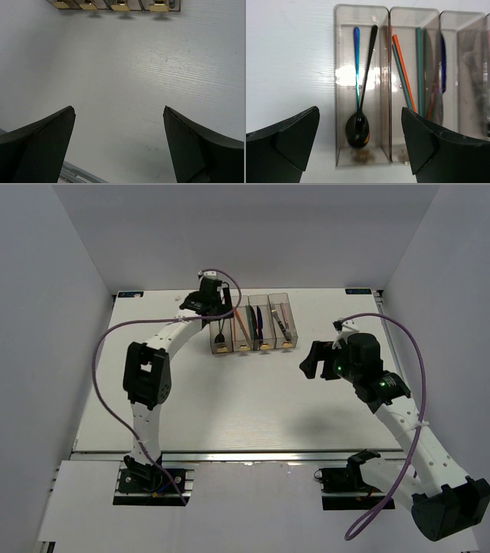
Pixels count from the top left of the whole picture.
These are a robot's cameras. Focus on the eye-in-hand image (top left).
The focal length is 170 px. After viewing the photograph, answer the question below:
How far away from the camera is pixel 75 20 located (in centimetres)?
42.5

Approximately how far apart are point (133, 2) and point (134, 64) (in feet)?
0.420

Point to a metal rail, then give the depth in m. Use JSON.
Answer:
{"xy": [87, 178], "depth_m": 0.377}

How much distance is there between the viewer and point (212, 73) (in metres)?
0.308

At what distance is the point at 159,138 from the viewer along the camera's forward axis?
0.331 meters

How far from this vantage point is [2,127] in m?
0.482

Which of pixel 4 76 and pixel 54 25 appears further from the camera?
pixel 4 76

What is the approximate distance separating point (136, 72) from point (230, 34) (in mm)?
192

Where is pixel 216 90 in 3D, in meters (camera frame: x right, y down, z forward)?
(0.176, -0.003, 0.303)

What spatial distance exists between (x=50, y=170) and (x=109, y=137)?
270mm

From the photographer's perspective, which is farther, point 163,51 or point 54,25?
point 54,25

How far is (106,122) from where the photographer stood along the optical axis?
37.3 cm

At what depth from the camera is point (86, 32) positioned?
1.349ft

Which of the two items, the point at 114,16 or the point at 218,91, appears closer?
the point at 218,91

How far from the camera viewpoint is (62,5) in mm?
418

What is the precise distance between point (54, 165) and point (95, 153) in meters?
0.282

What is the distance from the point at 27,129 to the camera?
9.1 centimetres

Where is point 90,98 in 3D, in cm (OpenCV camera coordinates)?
(-7.3, 1.5, 39.1)
